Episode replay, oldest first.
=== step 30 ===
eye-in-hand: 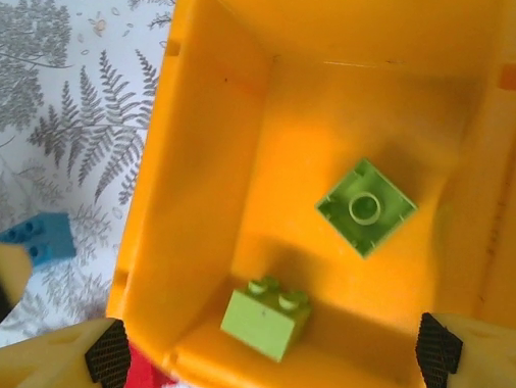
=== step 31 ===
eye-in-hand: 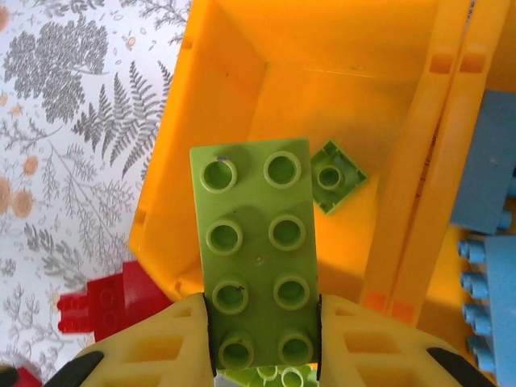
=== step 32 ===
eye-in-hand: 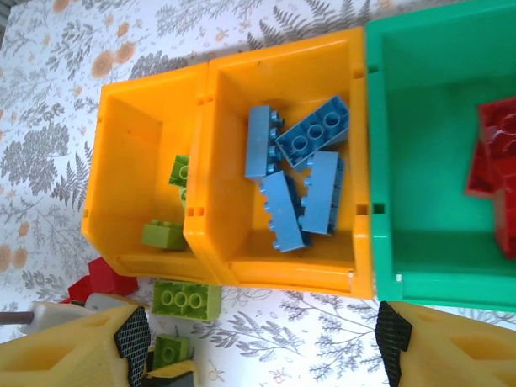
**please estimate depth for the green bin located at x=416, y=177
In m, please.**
The camera is 0.251 meters from the green bin located at x=416, y=177.

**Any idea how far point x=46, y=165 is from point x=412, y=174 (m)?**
Approximately 0.463 meters.

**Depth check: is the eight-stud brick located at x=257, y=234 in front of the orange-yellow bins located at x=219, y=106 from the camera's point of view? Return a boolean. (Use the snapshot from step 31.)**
true

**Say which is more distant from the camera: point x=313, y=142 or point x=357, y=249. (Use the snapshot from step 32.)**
Point x=313, y=142 is further away.

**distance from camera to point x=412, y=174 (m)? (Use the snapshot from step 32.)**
It's about 0.253 meters away.

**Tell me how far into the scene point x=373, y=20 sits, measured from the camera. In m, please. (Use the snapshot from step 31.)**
It's roughly 0.137 meters from the lens.

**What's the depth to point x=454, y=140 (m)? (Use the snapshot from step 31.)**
Maybe 0.106 meters.

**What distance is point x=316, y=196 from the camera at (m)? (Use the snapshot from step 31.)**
Its depth is about 0.179 meters.

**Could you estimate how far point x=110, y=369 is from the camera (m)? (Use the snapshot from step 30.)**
I'd estimate 0.087 meters.

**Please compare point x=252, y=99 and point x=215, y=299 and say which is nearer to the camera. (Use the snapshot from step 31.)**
The nearer one is point x=215, y=299.

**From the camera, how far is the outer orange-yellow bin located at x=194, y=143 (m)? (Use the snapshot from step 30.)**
The camera is 0.164 meters from the outer orange-yellow bin located at x=194, y=143.

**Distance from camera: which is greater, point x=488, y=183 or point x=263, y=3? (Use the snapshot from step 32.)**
Farther: point x=263, y=3

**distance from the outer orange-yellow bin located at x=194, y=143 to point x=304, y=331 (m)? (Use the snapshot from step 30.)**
~0.108 meters

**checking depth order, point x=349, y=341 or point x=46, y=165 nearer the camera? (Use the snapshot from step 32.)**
That would be point x=349, y=341.

